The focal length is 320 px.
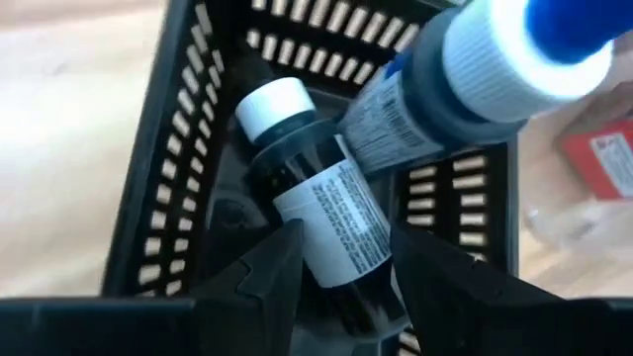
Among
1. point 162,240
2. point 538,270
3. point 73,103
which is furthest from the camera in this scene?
point 538,270

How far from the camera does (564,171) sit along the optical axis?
179 mm

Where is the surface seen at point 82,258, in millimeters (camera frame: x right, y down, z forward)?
(-82, 27, 110)

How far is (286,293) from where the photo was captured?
8.1 cm

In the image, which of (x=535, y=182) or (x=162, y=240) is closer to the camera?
(x=162, y=240)

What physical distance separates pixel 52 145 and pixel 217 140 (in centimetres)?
5.6

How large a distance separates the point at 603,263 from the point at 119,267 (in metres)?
0.23

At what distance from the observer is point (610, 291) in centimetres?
17.7

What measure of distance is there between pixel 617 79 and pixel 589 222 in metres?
0.10

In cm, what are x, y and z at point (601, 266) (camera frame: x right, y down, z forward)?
(15.8, 4.8, 17.7)

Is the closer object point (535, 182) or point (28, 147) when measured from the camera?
point (28, 147)

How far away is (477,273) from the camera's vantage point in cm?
6.8

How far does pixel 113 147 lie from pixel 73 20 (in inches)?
2.01

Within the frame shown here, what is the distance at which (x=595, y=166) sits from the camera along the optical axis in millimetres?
174

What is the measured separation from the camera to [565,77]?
0.221ft

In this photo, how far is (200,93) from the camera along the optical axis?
106 millimetres

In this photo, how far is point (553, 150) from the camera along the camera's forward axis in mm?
178
